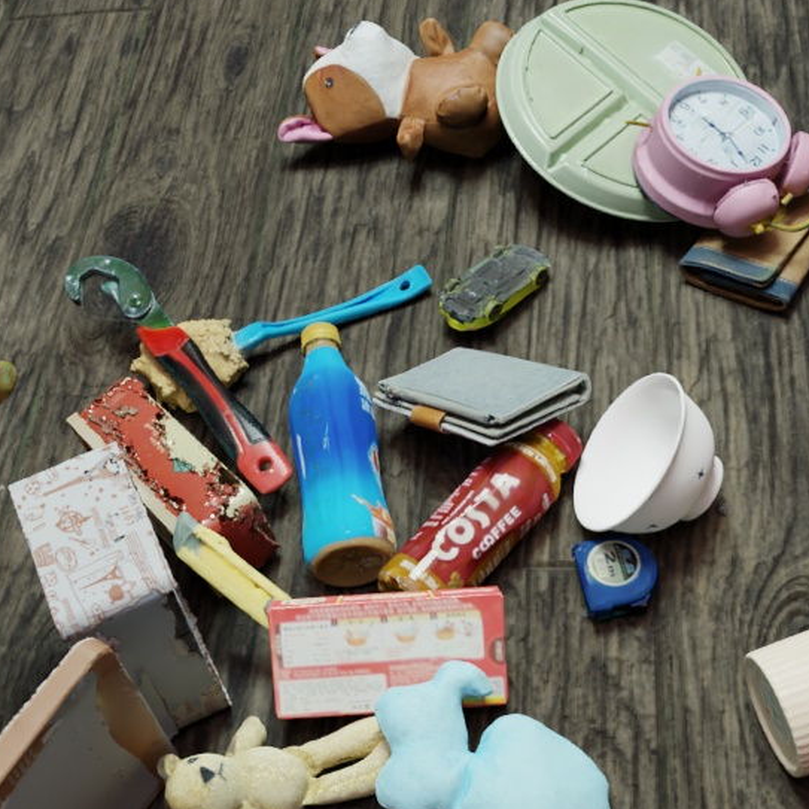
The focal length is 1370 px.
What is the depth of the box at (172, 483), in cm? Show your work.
Opposite edges: (94, 397), (264, 566)
Physical span: about 17.6 cm
Apparent span = sqrt((264 - 94)^2 + (566 - 397)^2) = 240 px
Distance = focal length * physical span / apparent span = 1370 * 17.6 / 240 = 100.5 cm
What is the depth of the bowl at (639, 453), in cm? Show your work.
Opposite edges: (650, 374), (650, 534)
Physical span: about 11.0 cm
Apparent span = 534 - 374 = 160 px
Distance = focal length * physical span / apparent span = 1370 * 11.0 / 160 = 94.2 cm
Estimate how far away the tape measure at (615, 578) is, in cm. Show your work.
Opposite edges: (577, 572), (658, 572)
Physical span: about 5.5 cm
Apparent span = 658 - 577 = 81 px
Distance = focal length * physical span / apparent span = 1370 * 5.5 / 81 = 93.0 cm
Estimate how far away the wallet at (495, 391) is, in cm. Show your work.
Opposite edges: (374, 402), (591, 385)
Physical span: about 15.9 cm
Apparent span = sqrt((591 - 374)^2 + (402 - 385)^2) = 218 px
Distance = focal length * physical span / apparent span = 1370 * 15.9 / 218 = 99.9 cm
